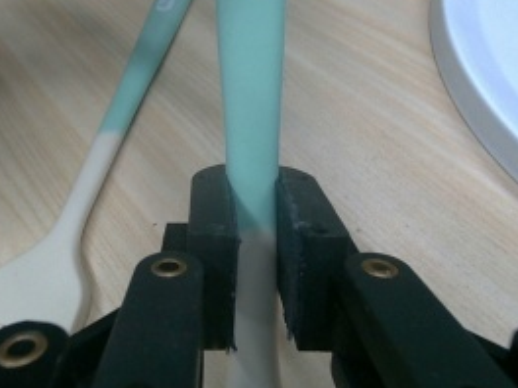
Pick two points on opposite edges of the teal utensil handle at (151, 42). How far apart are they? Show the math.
Real size: about 1.3 cm
Endpoints: (139, 37), (168, 50)
Apparent size = sqrt((168 - 139)^2 + (50 - 37)^2) = 32 px
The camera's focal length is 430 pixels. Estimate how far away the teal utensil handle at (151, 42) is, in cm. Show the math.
Depth = focal length * real size / apparent size = 430 * 1.3 / 32 = 17.5 cm
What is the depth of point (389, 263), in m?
0.069
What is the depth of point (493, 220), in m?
0.125
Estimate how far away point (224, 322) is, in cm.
7.3
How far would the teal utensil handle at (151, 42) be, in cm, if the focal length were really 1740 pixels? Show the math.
Depth = focal length * real size / apparent size = 1740 * 1.3 / 32 = 70.7 cm
